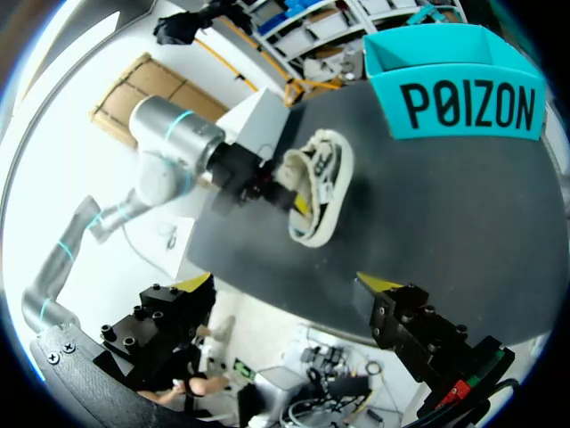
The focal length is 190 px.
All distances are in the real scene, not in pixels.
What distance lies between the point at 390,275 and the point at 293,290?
0.18 meters

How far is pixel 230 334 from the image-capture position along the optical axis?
135.1 centimetres

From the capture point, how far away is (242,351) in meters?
1.19

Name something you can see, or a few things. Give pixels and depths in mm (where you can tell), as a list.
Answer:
- shoe (320, 183): 313 mm
- teal shoebox (468, 99)

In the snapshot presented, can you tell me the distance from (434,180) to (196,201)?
5.575 feet

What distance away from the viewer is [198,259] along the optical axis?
25.22 inches

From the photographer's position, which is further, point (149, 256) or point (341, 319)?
point (149, 256)

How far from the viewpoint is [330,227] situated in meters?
0.33

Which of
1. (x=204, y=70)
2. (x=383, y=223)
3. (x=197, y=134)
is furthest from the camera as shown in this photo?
(x=204, y=70)

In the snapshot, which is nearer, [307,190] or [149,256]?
[307,190]

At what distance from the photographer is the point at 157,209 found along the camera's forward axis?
4.315ft

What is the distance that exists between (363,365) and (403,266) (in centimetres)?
78.2

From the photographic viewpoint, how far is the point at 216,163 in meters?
0.28

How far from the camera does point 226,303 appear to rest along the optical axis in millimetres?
1551

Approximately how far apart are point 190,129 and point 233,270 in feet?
1.20

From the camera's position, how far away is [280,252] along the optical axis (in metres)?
0.40

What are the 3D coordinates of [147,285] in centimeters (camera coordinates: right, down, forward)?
(-118.6, 64.1, 121.2)

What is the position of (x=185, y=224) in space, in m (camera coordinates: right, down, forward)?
(-0.757, 0.098, 1.296)
